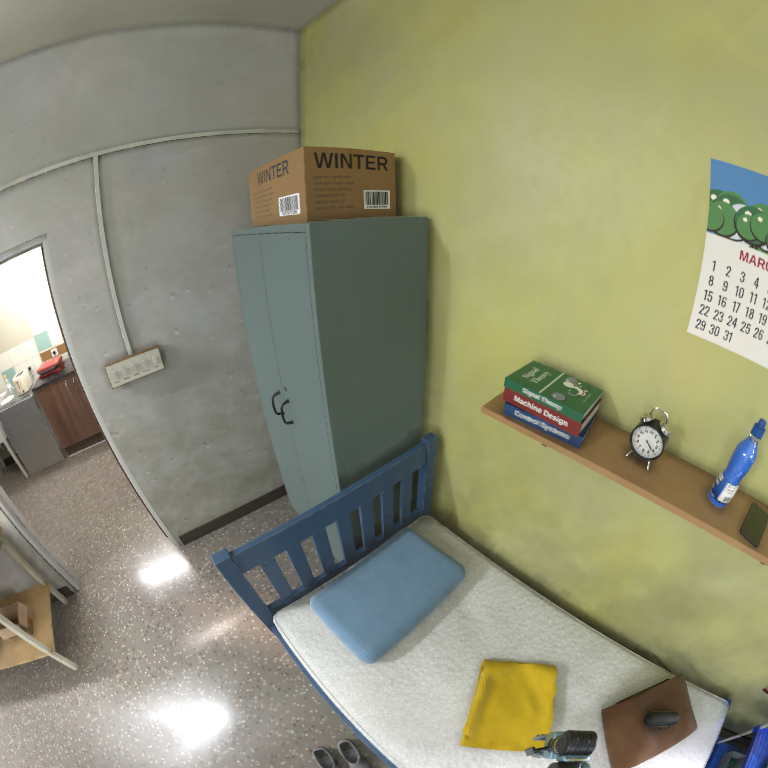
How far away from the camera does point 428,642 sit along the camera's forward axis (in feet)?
3.130

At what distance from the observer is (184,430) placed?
159.9 cm

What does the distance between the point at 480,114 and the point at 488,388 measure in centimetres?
90.0

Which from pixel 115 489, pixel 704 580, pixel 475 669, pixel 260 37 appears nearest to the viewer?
pixel 704 580

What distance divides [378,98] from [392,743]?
2.283 meters

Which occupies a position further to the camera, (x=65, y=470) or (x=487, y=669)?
(x=65, y=470)

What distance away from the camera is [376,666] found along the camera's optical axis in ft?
2.874

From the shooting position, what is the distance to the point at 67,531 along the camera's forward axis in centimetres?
164.7

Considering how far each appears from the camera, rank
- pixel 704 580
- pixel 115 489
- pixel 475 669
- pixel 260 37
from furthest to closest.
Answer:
pixel 115 489
pixel 260 37
pixel 475 669
pixel 704 580

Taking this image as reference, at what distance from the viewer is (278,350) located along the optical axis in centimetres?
122.9

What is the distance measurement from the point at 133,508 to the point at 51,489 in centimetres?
128.7

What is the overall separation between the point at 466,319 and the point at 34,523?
378.8 centimetres

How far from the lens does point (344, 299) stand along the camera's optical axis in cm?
93.6

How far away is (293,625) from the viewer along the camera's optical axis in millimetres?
1016

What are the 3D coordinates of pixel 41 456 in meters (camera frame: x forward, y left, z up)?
(2.096, 3.619, -0.766)

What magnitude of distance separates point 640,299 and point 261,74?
190.0cm

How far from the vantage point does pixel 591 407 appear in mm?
714

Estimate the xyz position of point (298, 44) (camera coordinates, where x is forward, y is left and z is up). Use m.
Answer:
(1.077, 0.464, 1.844)

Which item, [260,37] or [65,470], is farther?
[65,470]

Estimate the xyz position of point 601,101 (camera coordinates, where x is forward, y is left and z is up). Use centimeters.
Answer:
(46.5, -52.4, 68.0)

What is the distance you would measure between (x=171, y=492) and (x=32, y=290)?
294.8 cm

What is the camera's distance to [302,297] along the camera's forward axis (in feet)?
3.038

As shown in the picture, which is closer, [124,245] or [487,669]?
[487,669]
